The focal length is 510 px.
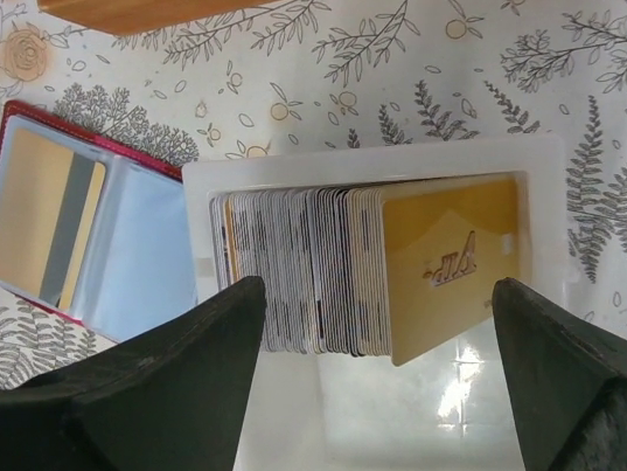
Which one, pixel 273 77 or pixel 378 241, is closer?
pixel 378 241

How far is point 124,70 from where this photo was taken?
0.266 meters

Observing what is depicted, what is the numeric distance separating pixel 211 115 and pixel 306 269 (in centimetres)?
12.3

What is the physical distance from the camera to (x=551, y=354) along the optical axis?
94 millimetres

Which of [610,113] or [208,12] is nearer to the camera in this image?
[610,113]

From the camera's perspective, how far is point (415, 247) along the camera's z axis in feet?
0.508

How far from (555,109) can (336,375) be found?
6.31 inches

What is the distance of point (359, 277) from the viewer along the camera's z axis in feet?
0.518

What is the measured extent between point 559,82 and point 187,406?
18.6 cm

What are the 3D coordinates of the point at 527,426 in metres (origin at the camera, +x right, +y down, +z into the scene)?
(0.049, 0.044, 0.112)

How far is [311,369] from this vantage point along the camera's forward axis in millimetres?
257

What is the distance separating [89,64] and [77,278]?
0.111m

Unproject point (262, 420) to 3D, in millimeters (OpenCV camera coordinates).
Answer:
(-26, 97, 272)

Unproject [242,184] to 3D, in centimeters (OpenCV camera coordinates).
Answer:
(-2.2, -1.6, 16.5)

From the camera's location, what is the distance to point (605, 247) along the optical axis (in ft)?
0.656

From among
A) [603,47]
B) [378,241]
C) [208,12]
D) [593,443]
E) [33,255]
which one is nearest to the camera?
[593,443]

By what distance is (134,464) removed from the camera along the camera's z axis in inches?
3.07

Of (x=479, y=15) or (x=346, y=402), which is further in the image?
(x=346, y=402)

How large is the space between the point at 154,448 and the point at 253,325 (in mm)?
58

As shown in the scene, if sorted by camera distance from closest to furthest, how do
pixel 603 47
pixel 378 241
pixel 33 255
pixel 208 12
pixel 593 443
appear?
pixel 593 443, pixel 378 241, pixel 603 47, pixel 208 12, pixel 33 255

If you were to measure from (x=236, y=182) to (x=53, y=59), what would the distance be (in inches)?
6.89

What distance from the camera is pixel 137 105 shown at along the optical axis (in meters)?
0.267

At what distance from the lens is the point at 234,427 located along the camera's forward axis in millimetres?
124
